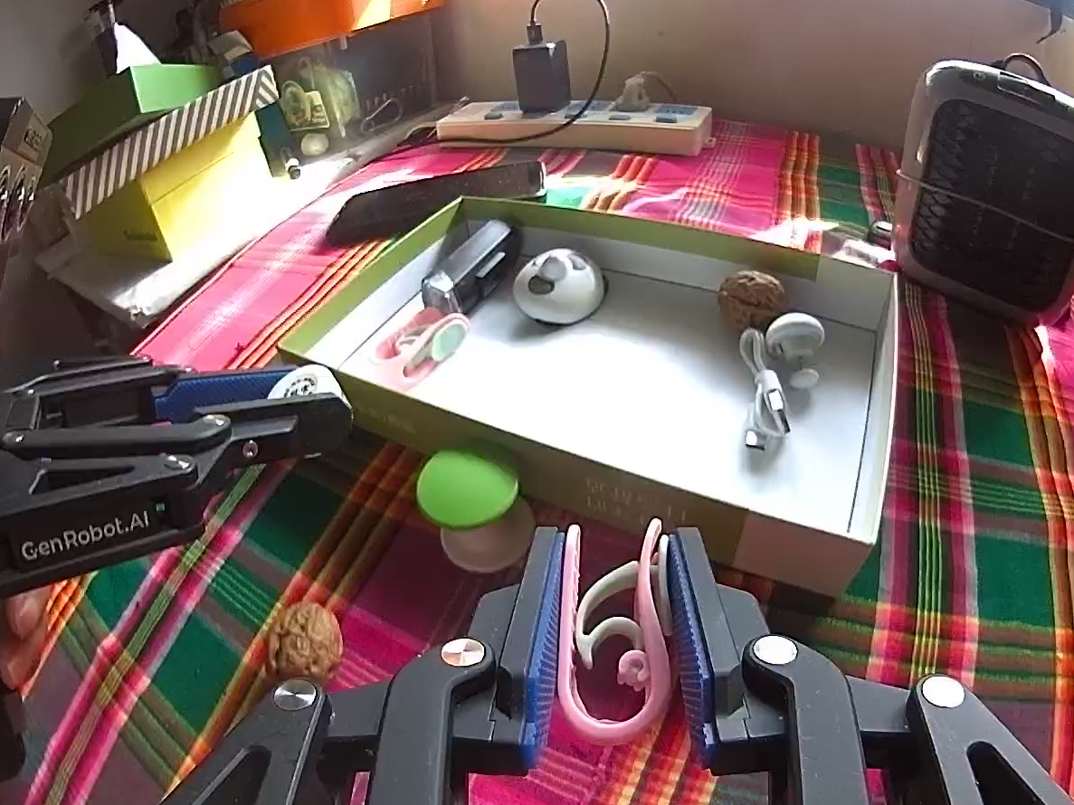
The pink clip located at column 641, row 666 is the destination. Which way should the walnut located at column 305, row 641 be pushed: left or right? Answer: right
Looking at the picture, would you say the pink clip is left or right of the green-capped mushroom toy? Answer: right
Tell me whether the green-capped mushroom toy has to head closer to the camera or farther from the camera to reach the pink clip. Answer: closer
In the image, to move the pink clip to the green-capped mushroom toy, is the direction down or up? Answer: up
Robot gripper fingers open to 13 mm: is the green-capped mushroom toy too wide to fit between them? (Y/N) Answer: Y
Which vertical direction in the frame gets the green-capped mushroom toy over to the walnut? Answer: down
